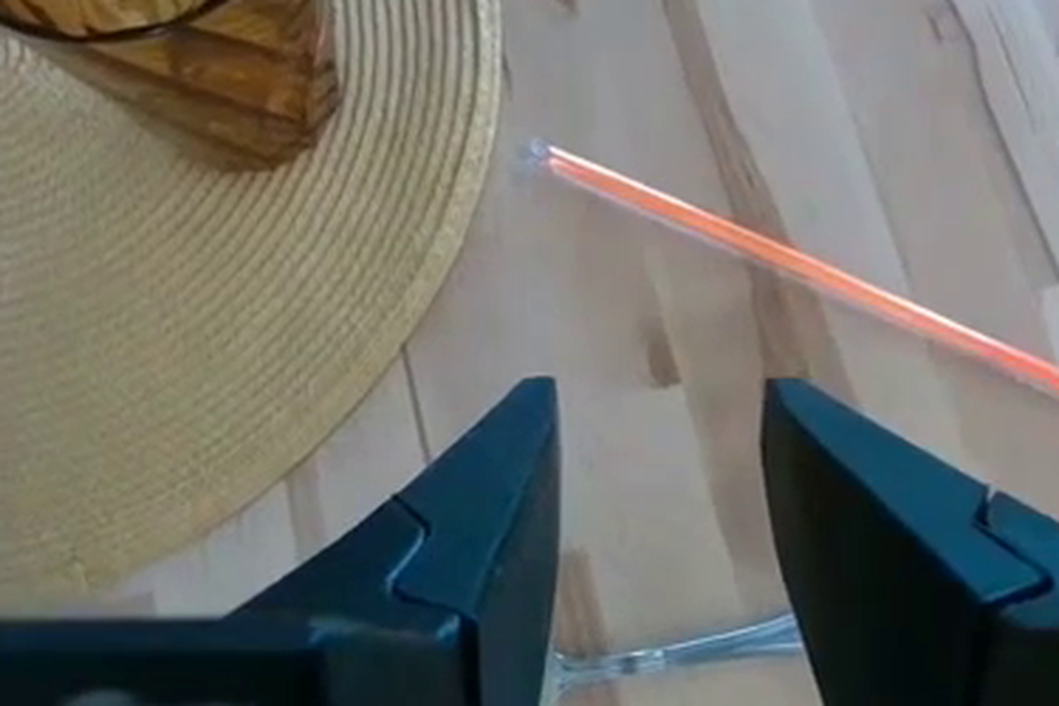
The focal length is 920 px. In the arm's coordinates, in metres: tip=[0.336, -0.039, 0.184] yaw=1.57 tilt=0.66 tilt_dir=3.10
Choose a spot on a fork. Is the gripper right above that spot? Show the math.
Fork: pixel (673, 659)
Going straight down, the gripper lands at: (610, 511)
Offset right in the picture ≈ 0.020 m
Offset up in the picture ≈ -0.044 m
Picture right, in the arm's axes = (cos(yaw), sin(yaw)) = (cos(1.57), sin(1.57)) = (0.001, 1.000)
Picture up, in the arm's axes = (-sin(yaw), cos(yaw)) = (-1.000, 0.001)
Move = offset right * picture right + offset up * picture up = 0.020 * (0.001, 1.000) + (-0.044) * (-1.000, 0.001) = (0.044, 0.020) m
Target = tip + move = (0.336, -0.039) + (0.044, 0.020) = (0.380, -0.019) m
Length of the move = sqrt(0.044^2 + 0.020^2) = 0.048 m
Lined up (within 0.02 m)? 0.048 >= 0.02, so no
